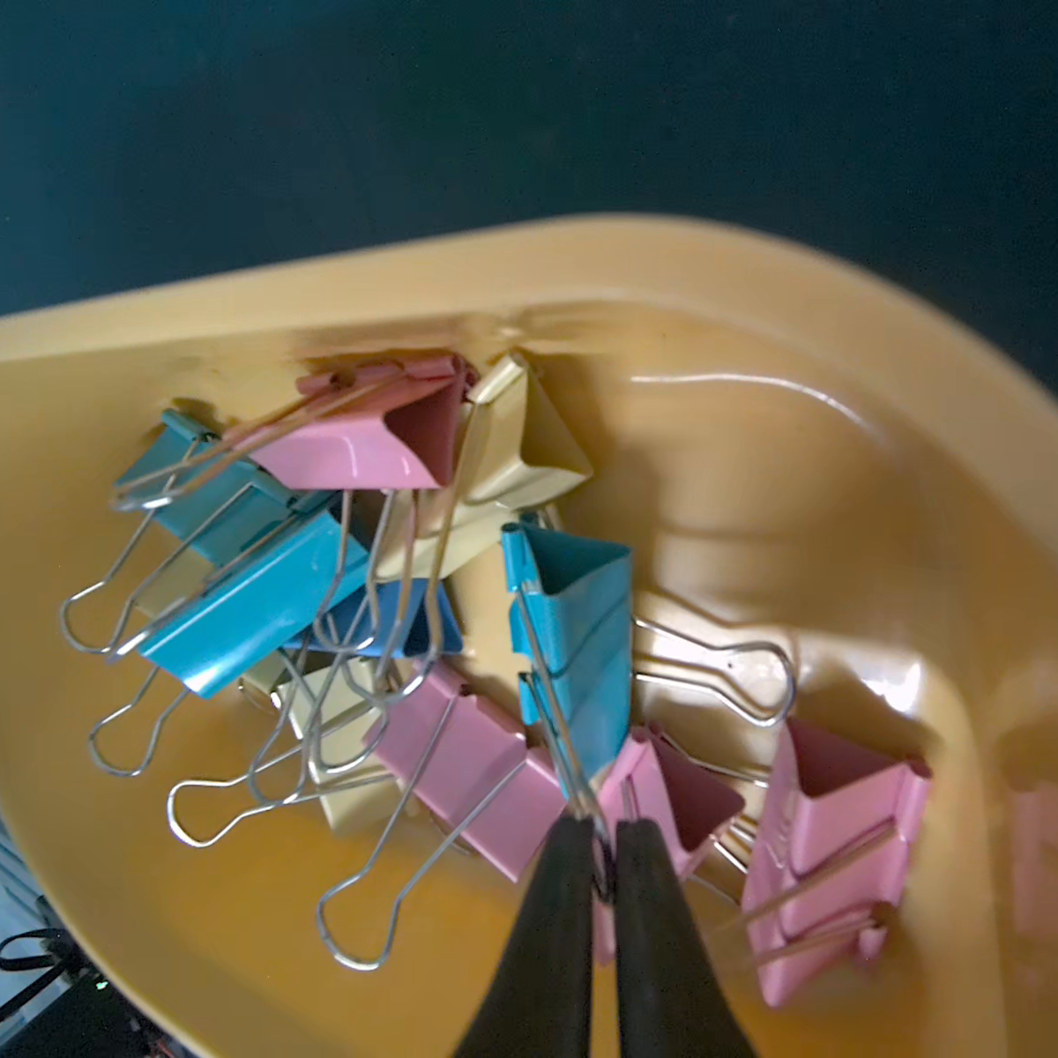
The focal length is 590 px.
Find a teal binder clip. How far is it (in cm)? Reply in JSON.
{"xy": [570, 575], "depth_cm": 11.1}
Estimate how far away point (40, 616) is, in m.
0.161
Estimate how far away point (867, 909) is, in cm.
11.9
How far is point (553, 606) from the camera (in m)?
0.105
